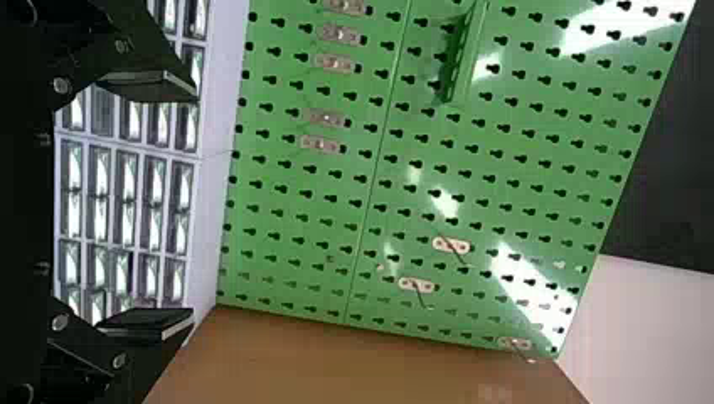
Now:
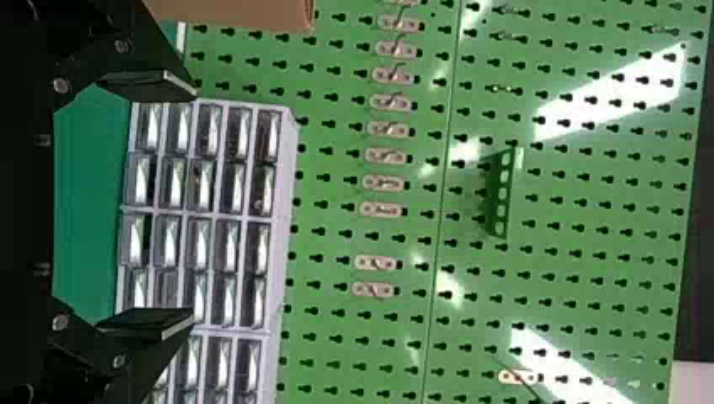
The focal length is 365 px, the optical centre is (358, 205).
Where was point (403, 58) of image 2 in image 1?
out of view
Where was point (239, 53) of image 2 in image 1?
out of view
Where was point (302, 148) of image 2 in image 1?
out of view
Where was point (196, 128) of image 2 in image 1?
out of view
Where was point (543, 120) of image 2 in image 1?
out of view
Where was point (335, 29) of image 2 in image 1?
out of view
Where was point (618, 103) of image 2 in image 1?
out of view
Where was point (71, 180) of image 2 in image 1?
out of view
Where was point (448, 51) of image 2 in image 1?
out of view
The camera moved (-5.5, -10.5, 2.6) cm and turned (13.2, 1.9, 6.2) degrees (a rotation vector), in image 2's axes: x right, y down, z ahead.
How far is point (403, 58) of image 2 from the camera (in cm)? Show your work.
Same point in image 1: out of view, so can't triangulate
Depth ≈ 75.7 cm
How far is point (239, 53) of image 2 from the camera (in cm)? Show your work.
Same point in image 1: out of view, so can't triangulate
Depth ≈ 74.2 cm
